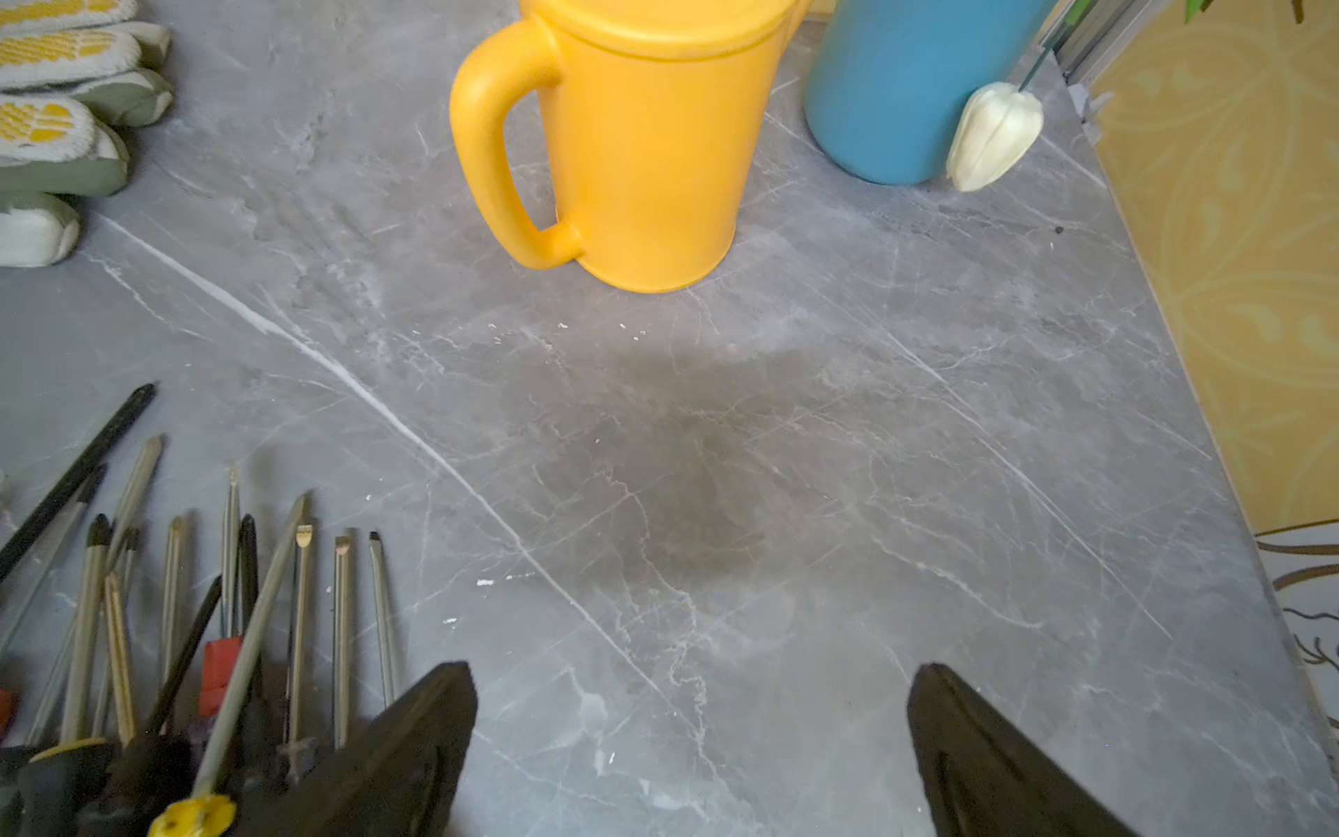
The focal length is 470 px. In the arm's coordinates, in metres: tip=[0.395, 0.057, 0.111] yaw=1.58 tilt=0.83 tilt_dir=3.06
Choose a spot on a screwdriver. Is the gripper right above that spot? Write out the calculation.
Screwdriver: pixel (150, 771)
Going straight down, the gripper lands at: (654, 650)
Gap right in the image ~ -0.157 m
Gap up in the image ~ -0.031 m
Image right, in the arm's axes = (cos(yaw), sin(yaw)) = (cos(1.58), sin(1.58)) = (-0.009, 1.000)
Image up, in the arm's axes = (-sin(yaw), cos(yaw)) = (-1.000, -0.009)
Move = gap right * image right + gap up * image up = -0.157 * (-0.009, 1.000) + (-0.031) * (-1.000, -0.009) = (0.032, -0.157) m
Goal = tip + move = (0.395, 0.057) + (0.032, -0.157) = (0.427, -0.100) m
Length of the move = sqrt(0.032**2 + (-0.157)**2) = 0.160 m
Lined up (within 0.02 m)? 0.160 >= 0.02, so no
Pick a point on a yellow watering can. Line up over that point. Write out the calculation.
Yellow watering can: pixel (648, 77)
Going straight down, the gripper lands at: (654, 650)
Gap right in the image ~ -0.012 m
Gap up in the image ~ 0.156 m
Image right, in the arm's axes = (cos(yaw), sin(yaw)) = (cos(1.58), sin(1.58)) = (-0.009, 1.000)
Image up, in the arm's axes = (-sin(yaw), cos(yaw)) = (-1.000, -0.009)
Move = gap right * image right + gap up * image up = -0.012 * (-0.009, 1.000) + 0.156 * (-1.000, -0.009) = (-0.156, -0.013) m
Goal = tip + move = (0.395, 0.057) + (-0.156, -0.013) = (0.239, 0.044) m
Length of the move = sqrt((-0.156)**2 + (-0.013)**2) = 0.157 m
Lined up before moving (within 0.02 m)? 0.157 >= 0.02, so no
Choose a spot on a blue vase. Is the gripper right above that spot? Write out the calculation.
Blue vase: pixel (909, 56)
Going straight down, the gripper lands at: (654, 650)
Gap right in the image ~ 0.109 m
Gap up in the image ~ 0.243 m
Image right, in the arm's axes = (cos(yaw), sin(yaw)) = (cos(1.58), sin(1.58)) = (-0.009, 1.000)
Image up, in the arm's axes = (-sin(yaw), cos(yaw)) = (-1.000, -0.009)
Move = gap right * image right + gap up * image up = 0.109 * (-0.009, 1.000) + 0.243 * (-1.000, -0.009) = (-0.244, 0.107) m
Goal = tip + move = (0.395, 0.057) + (-0.244, 0.107) = (0.151, 0.164) m
Length of the move = sqrt((-0.244)**2 + 0.107**2) = 0.266 m
Lined up (within 0.02 m)? 0.266 >= 0.02, so no
